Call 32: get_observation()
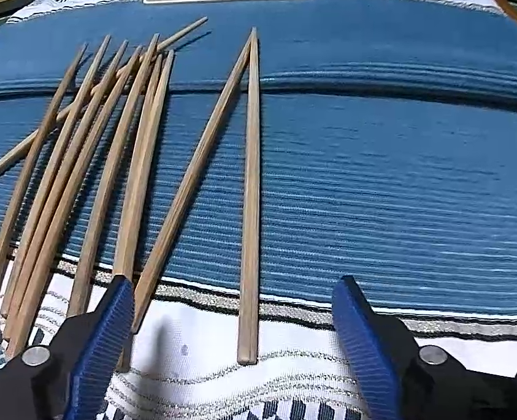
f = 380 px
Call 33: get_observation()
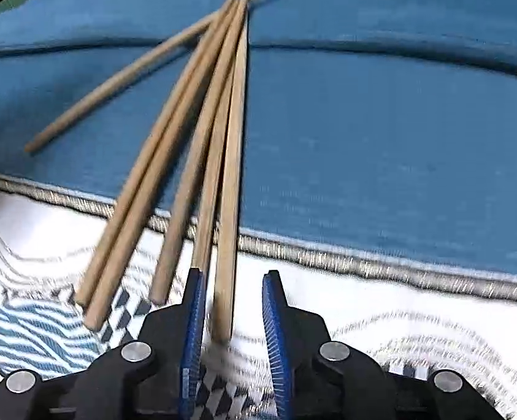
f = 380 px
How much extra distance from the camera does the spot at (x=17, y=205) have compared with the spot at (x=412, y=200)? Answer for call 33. 25 mm.
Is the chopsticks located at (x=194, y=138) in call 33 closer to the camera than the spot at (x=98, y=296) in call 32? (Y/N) N.
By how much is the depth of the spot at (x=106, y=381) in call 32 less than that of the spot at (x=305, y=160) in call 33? 94 mm.
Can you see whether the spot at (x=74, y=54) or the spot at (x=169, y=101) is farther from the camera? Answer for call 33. The spot at (x=74, y=54).
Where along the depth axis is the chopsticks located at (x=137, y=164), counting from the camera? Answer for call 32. 196 mm.
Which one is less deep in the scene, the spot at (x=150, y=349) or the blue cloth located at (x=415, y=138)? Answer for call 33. The spot at (x=150, y=349).
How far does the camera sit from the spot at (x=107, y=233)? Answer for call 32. 178 mm.
